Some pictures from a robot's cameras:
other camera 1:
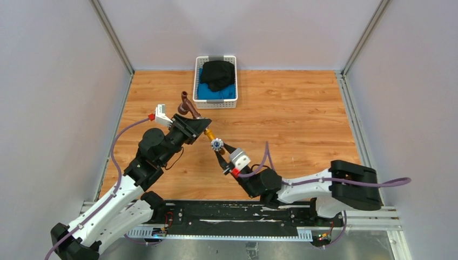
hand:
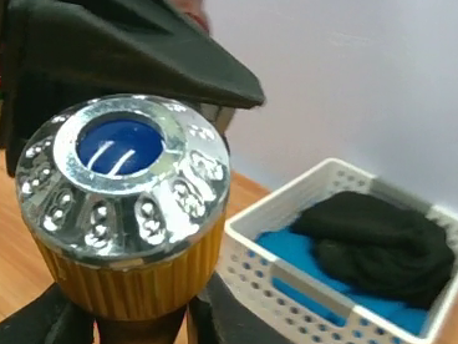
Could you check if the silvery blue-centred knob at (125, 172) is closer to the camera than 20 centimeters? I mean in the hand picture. Yep
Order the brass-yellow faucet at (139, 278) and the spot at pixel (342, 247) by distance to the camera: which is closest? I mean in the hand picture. brass-yellow faucet at (139, 278)
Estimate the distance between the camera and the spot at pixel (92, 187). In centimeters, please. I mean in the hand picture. 8.8
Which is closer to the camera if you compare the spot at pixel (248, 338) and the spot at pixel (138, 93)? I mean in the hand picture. spot at pixel (248, 338)
